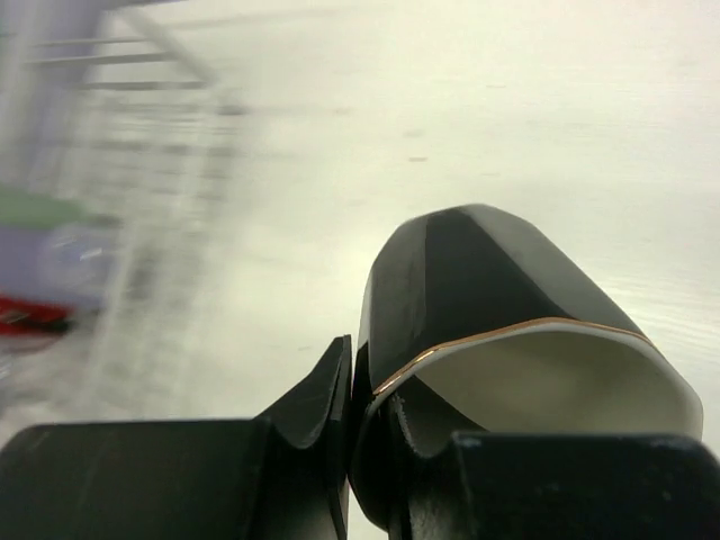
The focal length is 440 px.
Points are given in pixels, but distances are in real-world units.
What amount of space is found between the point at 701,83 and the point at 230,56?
0.48 meters

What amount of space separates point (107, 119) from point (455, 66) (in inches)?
19.44

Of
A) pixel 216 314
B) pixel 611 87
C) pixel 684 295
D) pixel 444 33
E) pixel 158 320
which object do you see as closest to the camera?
pixel 684 295

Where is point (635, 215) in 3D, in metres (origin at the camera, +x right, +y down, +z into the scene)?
(0.198, -0.046, 0.327)

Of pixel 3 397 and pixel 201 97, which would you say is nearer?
pixel 201 97

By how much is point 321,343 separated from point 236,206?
18.8cm

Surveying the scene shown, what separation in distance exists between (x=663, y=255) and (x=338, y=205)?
27.8 cm

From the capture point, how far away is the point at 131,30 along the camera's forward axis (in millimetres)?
618

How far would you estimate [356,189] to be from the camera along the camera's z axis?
1.415ft

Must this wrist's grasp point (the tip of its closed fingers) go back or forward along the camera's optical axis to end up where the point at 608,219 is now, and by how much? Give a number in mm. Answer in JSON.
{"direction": "forward", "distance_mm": 185}

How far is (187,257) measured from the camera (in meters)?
0.52

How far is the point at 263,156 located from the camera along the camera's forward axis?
0.49 metres

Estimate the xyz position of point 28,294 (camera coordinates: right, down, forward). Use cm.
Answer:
(-35.3, 1.8, 45.3)

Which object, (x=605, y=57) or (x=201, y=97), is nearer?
(x=605, y=57)

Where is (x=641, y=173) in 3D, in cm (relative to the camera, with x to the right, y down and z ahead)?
(20.5, -7.7, 32.9)

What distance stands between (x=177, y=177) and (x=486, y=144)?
0.37 meters

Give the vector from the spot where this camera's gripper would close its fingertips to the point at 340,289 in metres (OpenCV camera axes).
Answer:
(-0.026, -0.006, 0.275)

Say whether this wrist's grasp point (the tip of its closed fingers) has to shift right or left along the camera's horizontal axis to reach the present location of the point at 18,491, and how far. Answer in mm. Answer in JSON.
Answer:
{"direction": "left", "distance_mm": 23}

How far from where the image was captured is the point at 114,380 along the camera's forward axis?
1.779ft

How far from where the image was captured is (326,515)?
6.4cm

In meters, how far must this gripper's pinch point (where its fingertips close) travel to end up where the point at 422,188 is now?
0.28

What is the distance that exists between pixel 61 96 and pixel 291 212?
420 millimetres

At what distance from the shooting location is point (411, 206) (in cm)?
40.5

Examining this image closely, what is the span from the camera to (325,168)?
0.45m

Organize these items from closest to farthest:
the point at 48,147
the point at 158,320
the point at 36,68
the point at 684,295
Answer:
the point at 684,295, the point at 158,320, the point at 48,147, the point at 36,68

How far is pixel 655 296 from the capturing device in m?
0.32

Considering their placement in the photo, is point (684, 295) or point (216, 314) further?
point (216, 314)
